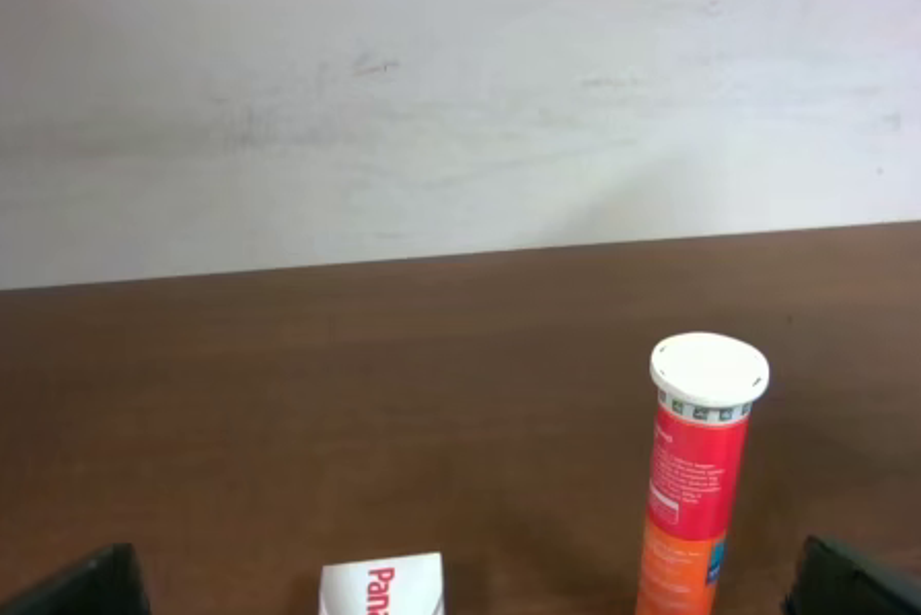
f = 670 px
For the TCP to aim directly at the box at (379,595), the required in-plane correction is 1in left and 5in down.
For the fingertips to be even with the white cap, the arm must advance 4in.
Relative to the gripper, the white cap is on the right.
